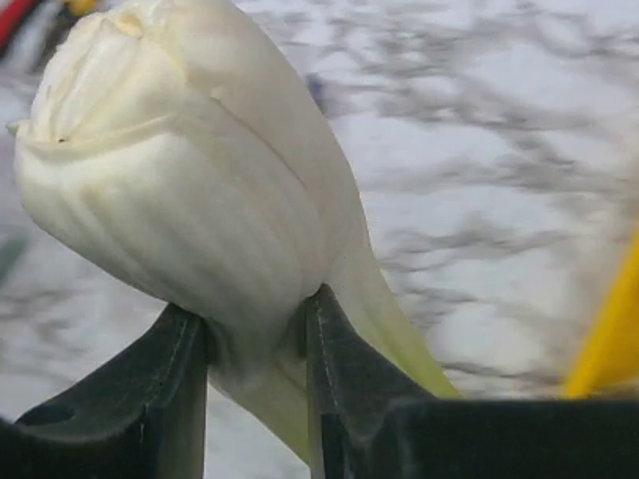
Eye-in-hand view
Depth of the spot at pixel column 55, row 222 from the viewer in cm? Tell me briefly.
Around 10.8 cm.
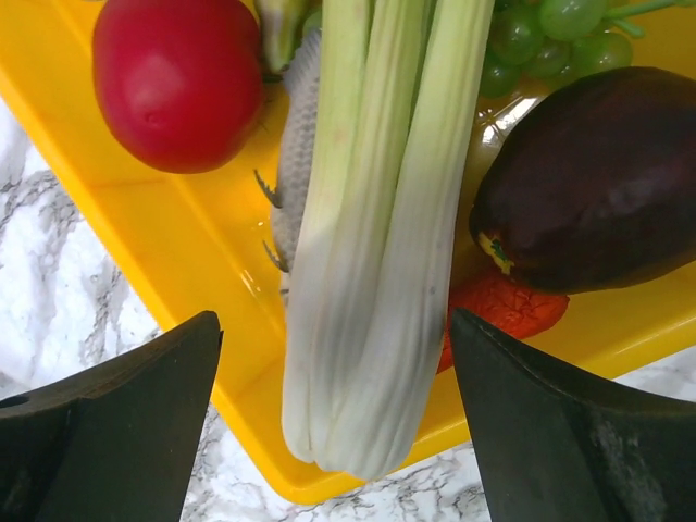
Depth of the spot at pixel column 331, row 230 from the viewer in cm? Tell me briefly.
Around 15.0 cm.
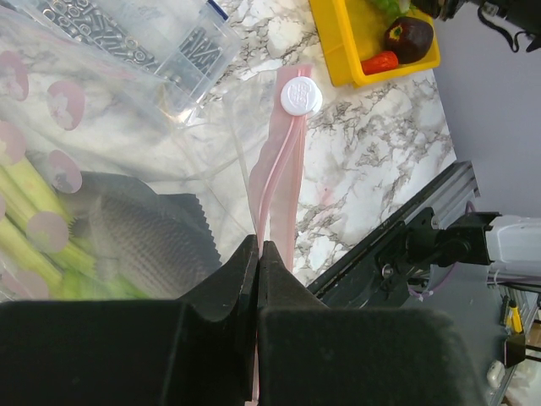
Depth of the spot at pixel column 94, row 65 from the viewer in cm? Tell me briefly.
Around 31.6 cm.
